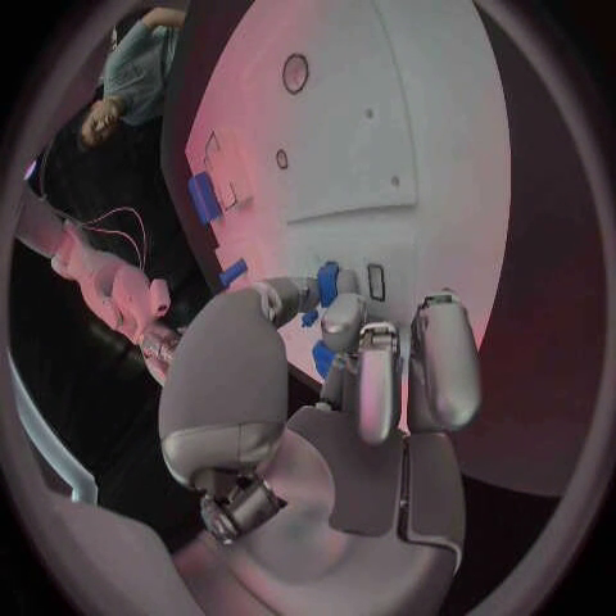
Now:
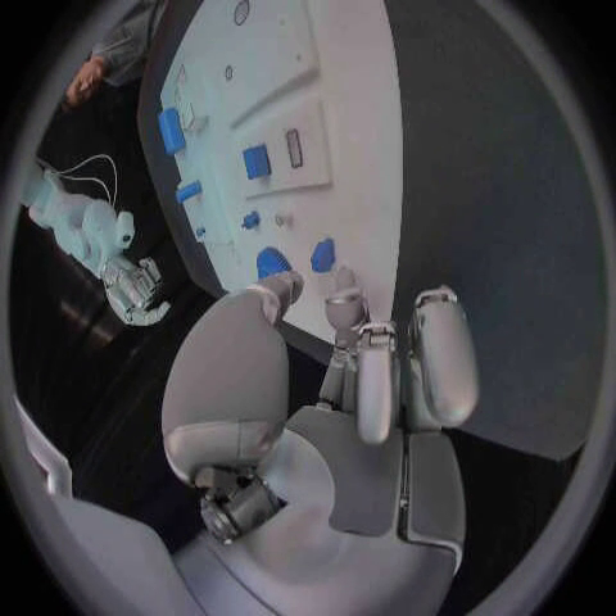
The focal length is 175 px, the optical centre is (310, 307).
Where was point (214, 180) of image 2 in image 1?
[262, 264]
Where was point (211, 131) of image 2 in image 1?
[256, 213]
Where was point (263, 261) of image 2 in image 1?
[322, 356]
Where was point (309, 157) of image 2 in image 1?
[393, 294]
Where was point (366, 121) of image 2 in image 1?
[461, 274]
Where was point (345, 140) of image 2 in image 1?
[435, 286]
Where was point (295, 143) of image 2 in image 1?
[378, 276]
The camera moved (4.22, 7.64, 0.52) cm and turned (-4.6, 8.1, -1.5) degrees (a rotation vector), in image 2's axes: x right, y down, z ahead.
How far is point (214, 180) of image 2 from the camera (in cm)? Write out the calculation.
Same point in image 1: (262, 264)
Lens distortion: too large to triangulate
Depth by eye ≈ 19.0 cm
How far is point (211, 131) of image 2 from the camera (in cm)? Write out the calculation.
Same point in image 1: (256, 213)
Lens distortion: too large to triangulate
Depth by eye ≈ 15.0 cm
